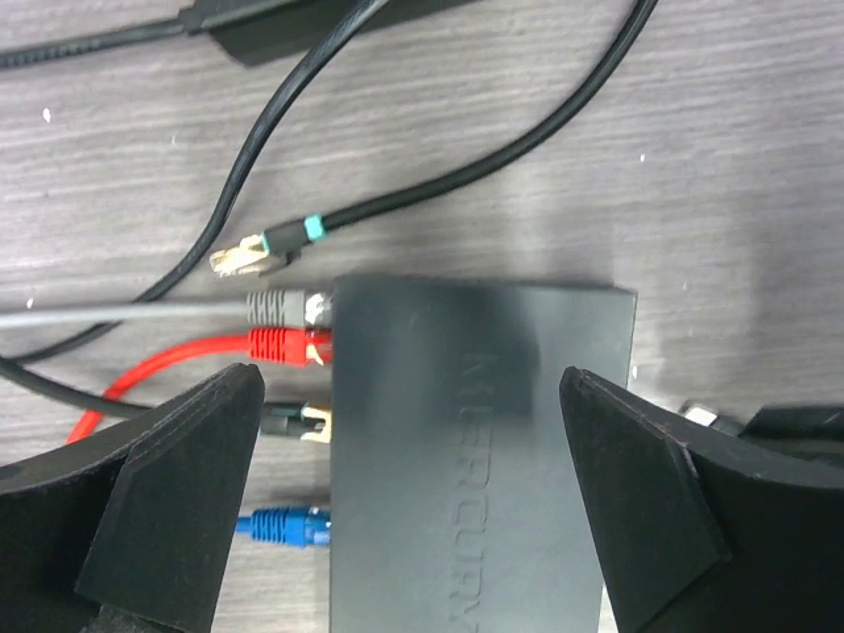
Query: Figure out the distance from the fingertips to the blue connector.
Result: 3.5 in
